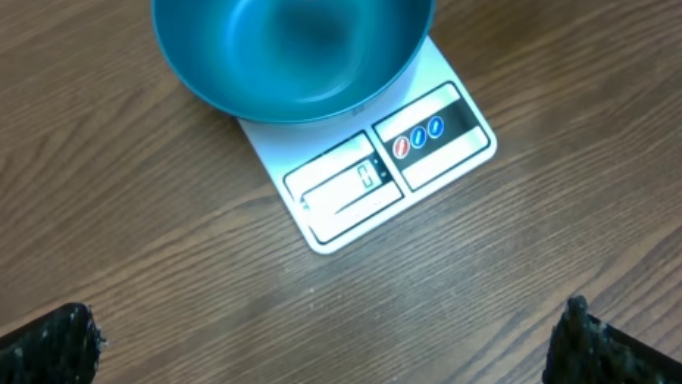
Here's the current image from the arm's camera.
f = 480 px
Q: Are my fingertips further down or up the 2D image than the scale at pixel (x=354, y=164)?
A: down
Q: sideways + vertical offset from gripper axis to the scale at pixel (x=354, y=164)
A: 0.7 in right; 3.0 in down
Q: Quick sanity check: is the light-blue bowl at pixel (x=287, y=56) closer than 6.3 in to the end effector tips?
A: no
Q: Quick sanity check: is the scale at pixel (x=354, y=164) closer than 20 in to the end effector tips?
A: yes
